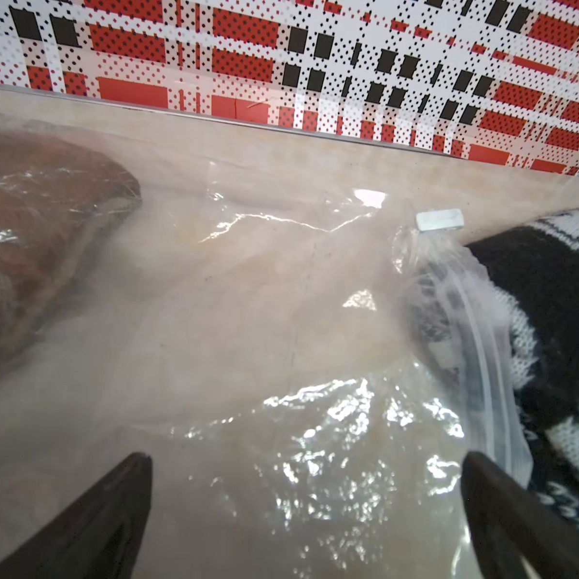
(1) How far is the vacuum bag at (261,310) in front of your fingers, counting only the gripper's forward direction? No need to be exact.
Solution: roughly 10 cm
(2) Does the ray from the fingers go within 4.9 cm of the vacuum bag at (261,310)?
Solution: yes
